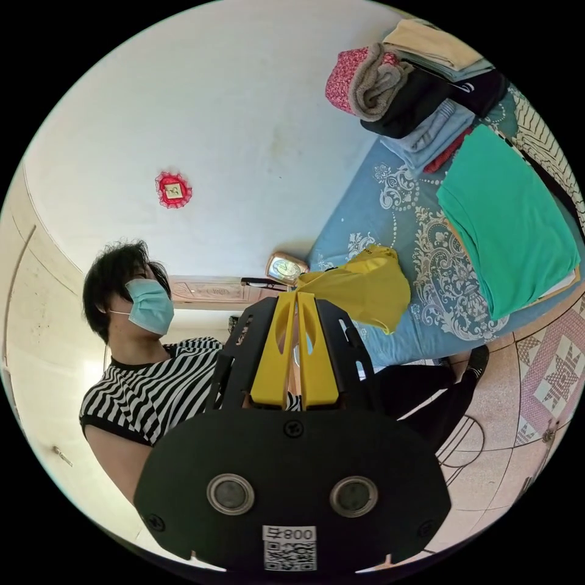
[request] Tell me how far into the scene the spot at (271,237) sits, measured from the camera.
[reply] The depth is 124cm.
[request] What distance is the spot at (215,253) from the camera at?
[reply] Somewhere near 134cm.
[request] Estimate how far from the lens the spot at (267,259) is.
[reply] Its depth is about 148cm.
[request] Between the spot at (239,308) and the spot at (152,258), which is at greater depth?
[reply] I think the spot at (239,308).
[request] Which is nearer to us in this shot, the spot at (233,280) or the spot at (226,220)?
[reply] The spot at (226,220), I think.
